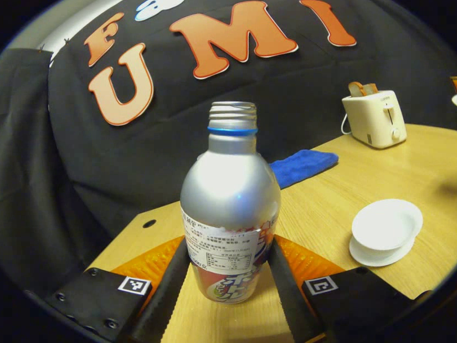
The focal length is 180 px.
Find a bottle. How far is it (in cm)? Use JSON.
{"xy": [231, 193], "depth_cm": 8.2}
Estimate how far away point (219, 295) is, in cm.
11.0
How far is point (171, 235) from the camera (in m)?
0.368
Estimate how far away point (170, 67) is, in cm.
45.6
